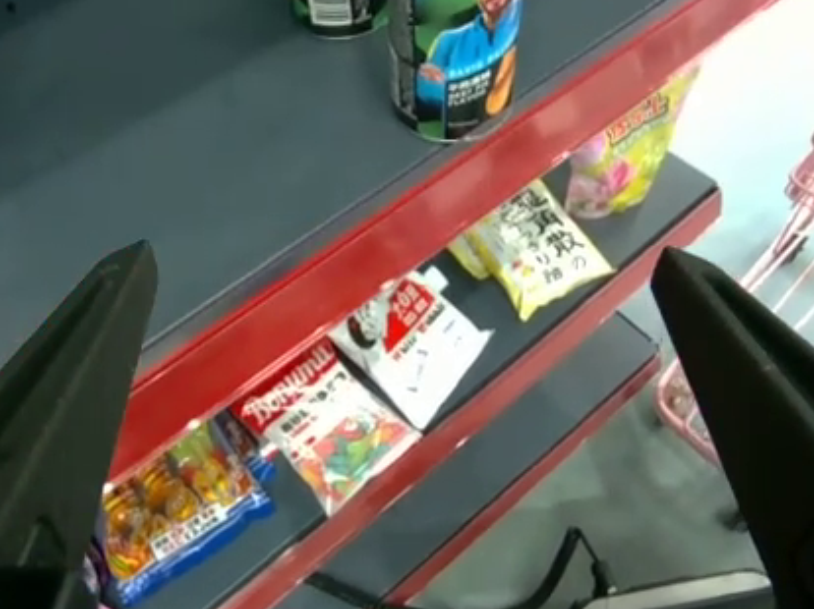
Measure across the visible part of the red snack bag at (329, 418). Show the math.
Actual size ≈ 10.8 cm
Opposite edges: (287, 458), (363, 387)
Size in pixels = √((363 - 287)² + (458 - 387)²) = 104 px
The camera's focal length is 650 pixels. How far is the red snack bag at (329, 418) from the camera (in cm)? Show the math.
Distance = focal length · actual size / size in pixels = 650 · 10.8 / 104 = 67.5 cm
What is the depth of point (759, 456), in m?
0.097
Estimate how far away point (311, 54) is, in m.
0.386
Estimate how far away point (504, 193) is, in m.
0.362
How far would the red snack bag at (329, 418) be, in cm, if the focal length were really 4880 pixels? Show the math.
Distance = focal length · actual size / size in pixels = 4880 · 10.8 / 104 = 506.8 cm
